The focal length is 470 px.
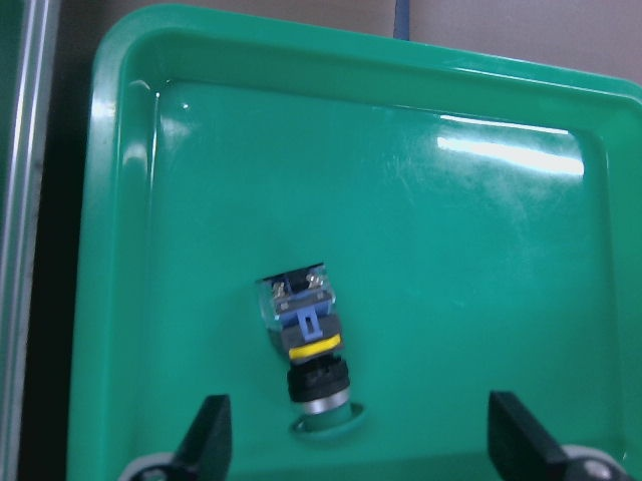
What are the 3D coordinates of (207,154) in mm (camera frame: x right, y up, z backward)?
(-59, 44, -237)

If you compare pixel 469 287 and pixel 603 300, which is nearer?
pixel 469 287

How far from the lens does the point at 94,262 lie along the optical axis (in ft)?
0.63

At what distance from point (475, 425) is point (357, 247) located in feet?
0.39

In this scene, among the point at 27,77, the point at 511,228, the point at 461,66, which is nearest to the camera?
the point at 27,77

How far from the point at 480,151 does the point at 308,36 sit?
0.12 metres

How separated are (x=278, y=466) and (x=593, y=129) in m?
0.28

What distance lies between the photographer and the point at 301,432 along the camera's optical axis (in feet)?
0.75

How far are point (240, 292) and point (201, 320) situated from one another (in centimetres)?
2.3

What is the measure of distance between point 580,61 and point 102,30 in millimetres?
291

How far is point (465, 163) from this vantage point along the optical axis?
0.28m

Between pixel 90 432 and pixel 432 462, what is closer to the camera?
pixel 90 432

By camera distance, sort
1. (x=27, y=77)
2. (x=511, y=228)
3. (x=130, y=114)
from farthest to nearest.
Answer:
(x=511, y=228) > (x=130, y=114) > (x=27, y=77)

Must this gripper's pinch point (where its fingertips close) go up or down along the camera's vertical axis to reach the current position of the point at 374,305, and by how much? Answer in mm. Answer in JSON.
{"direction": "up", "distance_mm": 23}

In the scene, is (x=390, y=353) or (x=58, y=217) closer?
(x=58, y=217)

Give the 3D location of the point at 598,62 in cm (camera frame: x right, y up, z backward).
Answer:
(18.5, 12.0, -31.3)

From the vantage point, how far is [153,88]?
23.1 centimetres

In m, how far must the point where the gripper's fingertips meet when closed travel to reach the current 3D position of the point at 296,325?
0.05

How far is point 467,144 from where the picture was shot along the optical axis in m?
0.28

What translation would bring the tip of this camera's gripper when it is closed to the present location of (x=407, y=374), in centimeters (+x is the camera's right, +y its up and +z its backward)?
(3.4, -1.5, -9.2)

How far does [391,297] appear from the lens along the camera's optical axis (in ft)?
0.83

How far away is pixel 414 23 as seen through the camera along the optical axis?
0.28 meters

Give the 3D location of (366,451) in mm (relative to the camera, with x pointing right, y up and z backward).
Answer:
(23, -109, -242)

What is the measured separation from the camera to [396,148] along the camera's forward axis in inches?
10.41

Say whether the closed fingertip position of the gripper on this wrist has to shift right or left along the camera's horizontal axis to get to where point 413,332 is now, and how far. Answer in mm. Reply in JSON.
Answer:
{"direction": "right", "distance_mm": 38}

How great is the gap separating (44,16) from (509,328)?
276mm

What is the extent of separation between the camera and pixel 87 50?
0.748 ft
